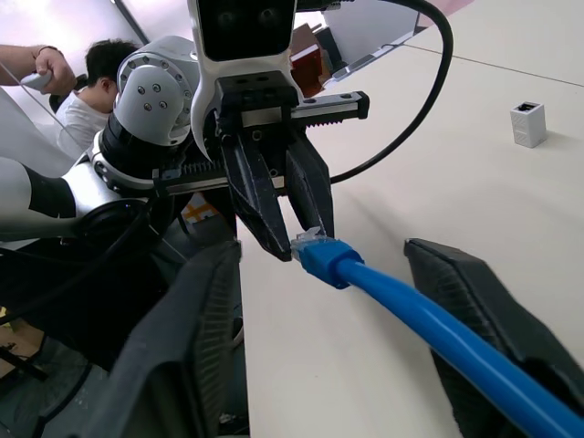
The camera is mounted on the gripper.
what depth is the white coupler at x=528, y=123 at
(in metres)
0.299
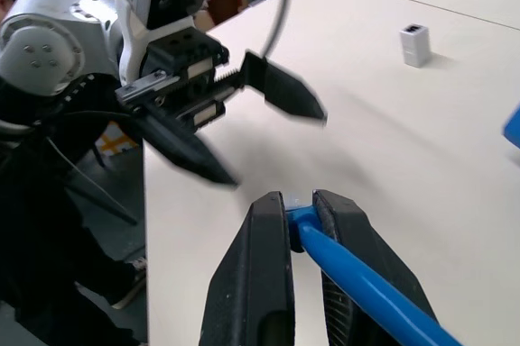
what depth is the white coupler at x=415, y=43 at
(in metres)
0.322
